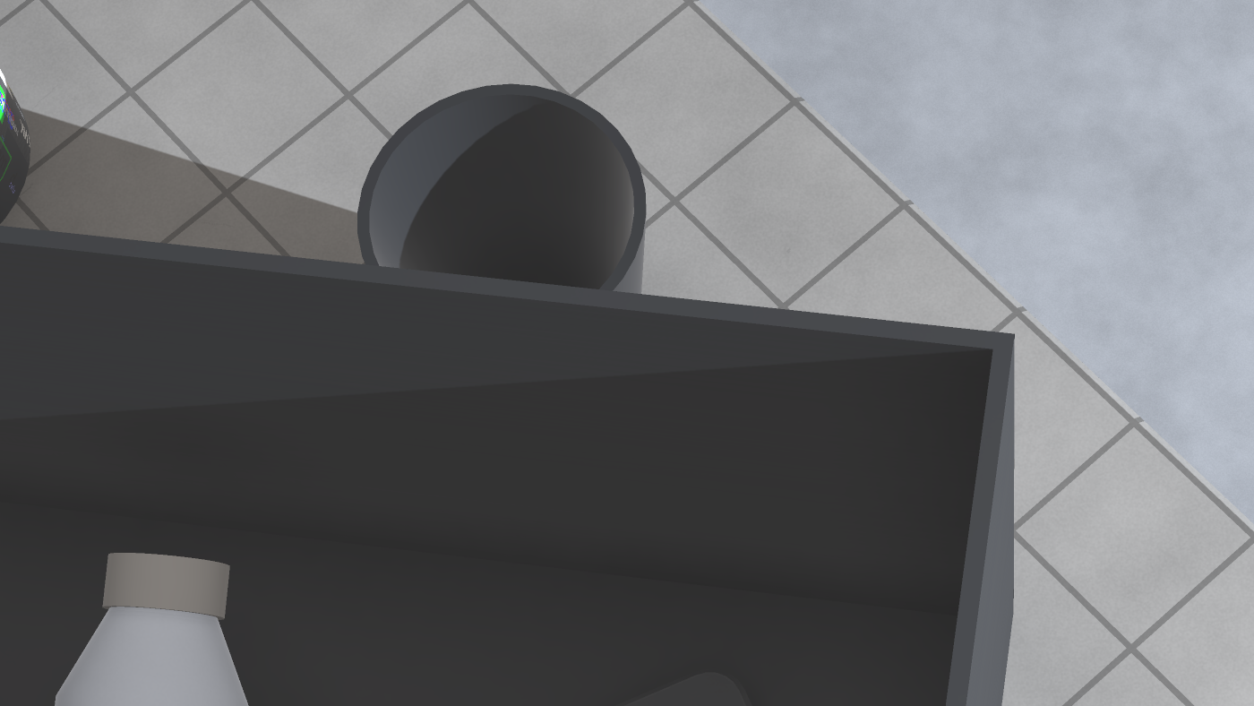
Input: what depth is pixel (999, 323) at
Report lengths in inches. Answer in JSON.
Output: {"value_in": 37.2}
Input: what depth is pixel (1186, 359) at
Report lengths in inches. Answer in JSON.
Output: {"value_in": 75.2}
Input: what depth is pixel (425, 102) at
Report lengths in inches. Answer in JSON.
Output: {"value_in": 38.9}
